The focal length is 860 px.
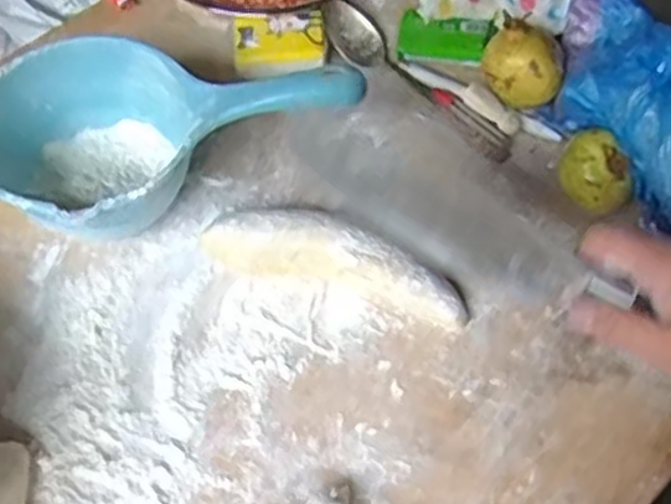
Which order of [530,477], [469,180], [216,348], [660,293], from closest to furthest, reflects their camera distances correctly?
[660,293] → [530,477] → [216,348] → [469,180]

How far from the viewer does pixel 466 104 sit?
2.173ft

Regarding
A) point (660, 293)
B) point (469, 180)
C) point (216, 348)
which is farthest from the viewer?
point (469, 180)

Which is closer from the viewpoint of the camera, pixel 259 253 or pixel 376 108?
pixel 259 253

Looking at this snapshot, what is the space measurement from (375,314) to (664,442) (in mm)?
203

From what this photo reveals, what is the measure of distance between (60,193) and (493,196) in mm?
304

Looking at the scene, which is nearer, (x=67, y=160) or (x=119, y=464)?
(x=119, y=464)

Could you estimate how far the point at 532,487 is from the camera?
50.8 cm

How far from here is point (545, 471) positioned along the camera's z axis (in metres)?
0.514

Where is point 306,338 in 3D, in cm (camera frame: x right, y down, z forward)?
(-1.9, 5.8, 57.3)

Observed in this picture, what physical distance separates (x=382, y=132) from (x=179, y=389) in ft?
0.823

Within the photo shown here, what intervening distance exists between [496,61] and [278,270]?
223 millimetres

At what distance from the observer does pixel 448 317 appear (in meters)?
0.566

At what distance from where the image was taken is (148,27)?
741mm

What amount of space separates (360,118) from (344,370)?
214 mm

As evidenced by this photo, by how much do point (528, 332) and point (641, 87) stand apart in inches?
7.02

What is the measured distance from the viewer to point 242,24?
706mm

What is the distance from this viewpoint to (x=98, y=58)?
0.631 m

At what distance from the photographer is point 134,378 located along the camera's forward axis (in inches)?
22.16

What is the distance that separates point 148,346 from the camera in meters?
0.576

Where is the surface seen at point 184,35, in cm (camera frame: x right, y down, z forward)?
(-12.5, -18.0, 73.1)

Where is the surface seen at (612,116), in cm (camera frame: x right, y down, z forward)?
(18.9, -9.3, 58.0)

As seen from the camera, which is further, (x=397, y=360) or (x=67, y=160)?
(x=67, y=160)
